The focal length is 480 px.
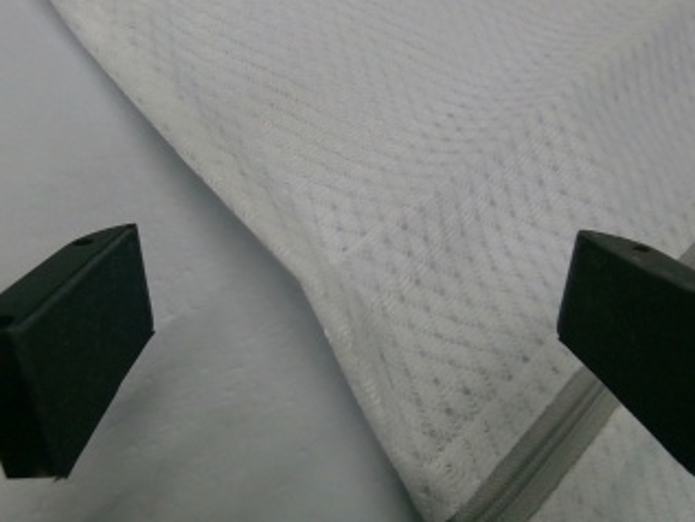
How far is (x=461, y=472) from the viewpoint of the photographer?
115 millimetres

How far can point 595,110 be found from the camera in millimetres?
174

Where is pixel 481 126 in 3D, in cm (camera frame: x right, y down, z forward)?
(4.4, -4.5, 16.1)

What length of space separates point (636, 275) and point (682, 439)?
2.6 cm

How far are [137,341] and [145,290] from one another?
1.0 cm

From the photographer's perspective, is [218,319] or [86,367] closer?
[86,367]

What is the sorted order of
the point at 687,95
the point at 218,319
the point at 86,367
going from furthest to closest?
the point at 687,95 → the point at 218,319 → the point at 86,367

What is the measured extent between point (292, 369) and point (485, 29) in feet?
0.480

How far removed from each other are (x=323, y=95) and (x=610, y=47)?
120 mm

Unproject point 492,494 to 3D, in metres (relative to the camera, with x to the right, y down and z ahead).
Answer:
(0.034, 0.055, 0.114)

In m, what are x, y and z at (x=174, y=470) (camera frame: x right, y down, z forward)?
(-0.039, 0.047, 0.104)

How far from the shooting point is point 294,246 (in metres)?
0.129

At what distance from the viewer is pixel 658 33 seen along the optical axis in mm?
200

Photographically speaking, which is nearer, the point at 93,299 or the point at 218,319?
the point at 93,299

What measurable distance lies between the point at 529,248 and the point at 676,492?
0.072 meters

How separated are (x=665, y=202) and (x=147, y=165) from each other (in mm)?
166

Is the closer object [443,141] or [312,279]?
[312,279]

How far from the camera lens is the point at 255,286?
0.125 metres

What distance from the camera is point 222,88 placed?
14.7cm

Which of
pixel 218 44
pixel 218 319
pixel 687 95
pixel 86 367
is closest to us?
pixel 86 367

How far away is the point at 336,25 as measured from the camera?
0.168 meters

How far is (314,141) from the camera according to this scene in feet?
0.478

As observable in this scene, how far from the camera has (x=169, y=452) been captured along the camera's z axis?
105 mm
